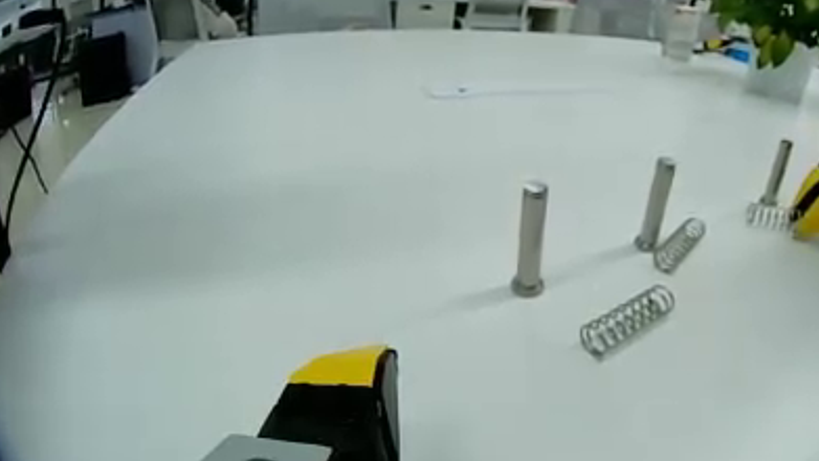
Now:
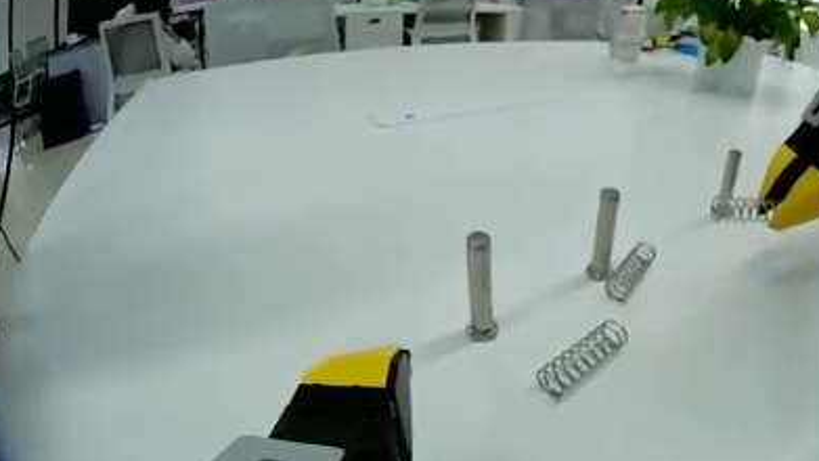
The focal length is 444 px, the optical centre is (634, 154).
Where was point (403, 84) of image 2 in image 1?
[456, 63]
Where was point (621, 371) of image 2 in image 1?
[664, 337]
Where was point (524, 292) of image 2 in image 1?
[571, 256]
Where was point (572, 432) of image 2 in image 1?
[611, 393]
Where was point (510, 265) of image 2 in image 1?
[558, 230]
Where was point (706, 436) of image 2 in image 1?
[747, 409]
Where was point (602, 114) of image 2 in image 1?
[653, 105]
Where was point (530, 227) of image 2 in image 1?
[580, 198]
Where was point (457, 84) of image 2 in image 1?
[510, 67]
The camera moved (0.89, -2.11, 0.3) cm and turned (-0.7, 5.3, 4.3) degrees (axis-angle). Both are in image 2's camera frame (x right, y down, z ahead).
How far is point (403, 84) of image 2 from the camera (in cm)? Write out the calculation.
Match in image 1: (456, 63)
Lens distortion: too large to triangulate
Depth ≈ 65.3 cm
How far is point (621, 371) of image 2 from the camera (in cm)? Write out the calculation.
Match in image 1: (664, 337)
Lens distortion: too large to triangulate
Depth ≈ 20.0 cm
